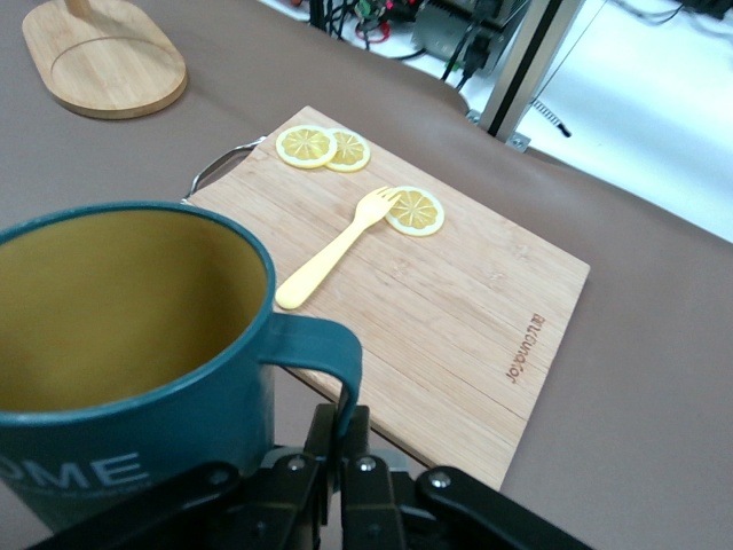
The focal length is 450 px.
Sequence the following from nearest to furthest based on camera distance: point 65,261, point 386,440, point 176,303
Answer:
point 65,261
point 176,303
point 386,440

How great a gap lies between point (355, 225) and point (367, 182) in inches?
2.37

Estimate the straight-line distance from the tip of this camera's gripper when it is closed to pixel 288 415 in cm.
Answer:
16.0

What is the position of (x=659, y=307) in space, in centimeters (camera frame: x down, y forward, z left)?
(2.6, 41.9, -27.5)

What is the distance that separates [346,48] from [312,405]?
1.498ft

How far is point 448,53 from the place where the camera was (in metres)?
0.600

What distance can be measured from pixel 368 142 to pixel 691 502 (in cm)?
40.8

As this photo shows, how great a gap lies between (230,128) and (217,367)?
0.418 metres

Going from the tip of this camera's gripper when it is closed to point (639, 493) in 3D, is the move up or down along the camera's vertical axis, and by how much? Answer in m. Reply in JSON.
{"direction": "down", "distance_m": 0.095}

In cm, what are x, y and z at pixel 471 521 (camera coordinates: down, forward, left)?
(5.3, 9.7, -2.2)

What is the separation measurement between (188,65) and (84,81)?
10.8 centimetres

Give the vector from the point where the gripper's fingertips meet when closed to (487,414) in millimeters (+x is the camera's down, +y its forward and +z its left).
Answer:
(35, 156, -95)

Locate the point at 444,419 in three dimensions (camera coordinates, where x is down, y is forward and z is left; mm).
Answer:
(99, 314, -53)

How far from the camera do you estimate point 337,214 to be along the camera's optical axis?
396 mm

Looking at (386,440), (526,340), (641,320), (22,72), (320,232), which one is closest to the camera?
(386,440)

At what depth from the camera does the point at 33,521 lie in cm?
25.6

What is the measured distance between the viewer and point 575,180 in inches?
19.29

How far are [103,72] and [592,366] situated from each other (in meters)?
0.554

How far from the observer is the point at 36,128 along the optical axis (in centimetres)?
41.5

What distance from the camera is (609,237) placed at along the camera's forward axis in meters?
0.456

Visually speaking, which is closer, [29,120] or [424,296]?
[424,296]

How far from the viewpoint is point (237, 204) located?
0.385 meters

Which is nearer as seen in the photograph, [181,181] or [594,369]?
[594,369]

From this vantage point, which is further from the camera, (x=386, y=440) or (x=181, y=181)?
(x=181, y=181)

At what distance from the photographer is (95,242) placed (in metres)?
0.124

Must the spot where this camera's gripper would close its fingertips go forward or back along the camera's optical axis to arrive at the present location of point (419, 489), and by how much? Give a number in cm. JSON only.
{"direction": "back", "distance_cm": 5.4}

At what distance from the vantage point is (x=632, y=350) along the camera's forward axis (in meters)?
0.389
